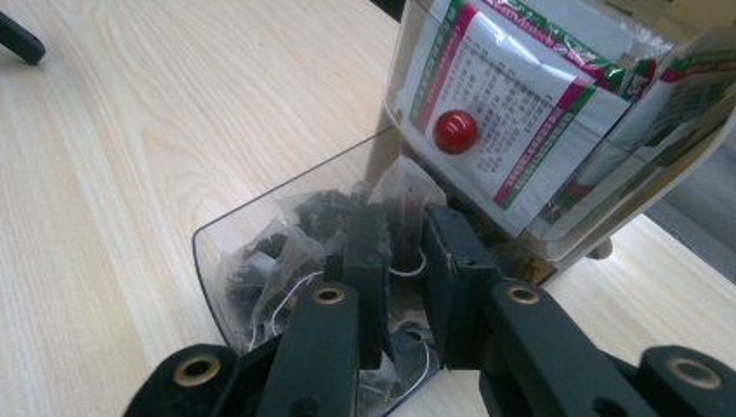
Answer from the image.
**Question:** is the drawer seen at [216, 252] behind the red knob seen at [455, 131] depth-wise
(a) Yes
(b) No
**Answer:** (a)

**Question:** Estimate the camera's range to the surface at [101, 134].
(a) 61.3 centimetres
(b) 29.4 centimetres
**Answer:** (b)

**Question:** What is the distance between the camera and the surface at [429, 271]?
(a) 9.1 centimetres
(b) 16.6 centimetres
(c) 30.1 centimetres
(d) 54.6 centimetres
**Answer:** (a)

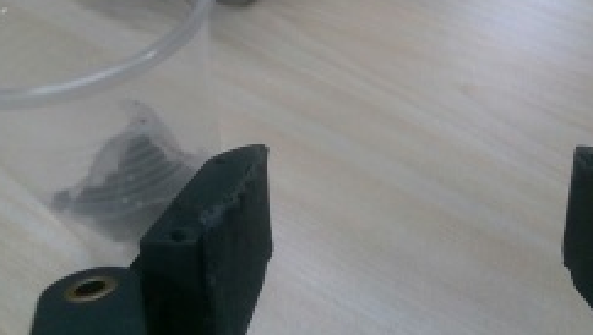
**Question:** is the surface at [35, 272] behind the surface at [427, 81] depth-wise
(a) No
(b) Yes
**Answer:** (a)

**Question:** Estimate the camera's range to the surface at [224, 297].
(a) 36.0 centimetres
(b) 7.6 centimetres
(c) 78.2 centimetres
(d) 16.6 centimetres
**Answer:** (b)

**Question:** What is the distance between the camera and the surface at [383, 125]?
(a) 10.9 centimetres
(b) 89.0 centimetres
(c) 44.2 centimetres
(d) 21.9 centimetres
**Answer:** (d)

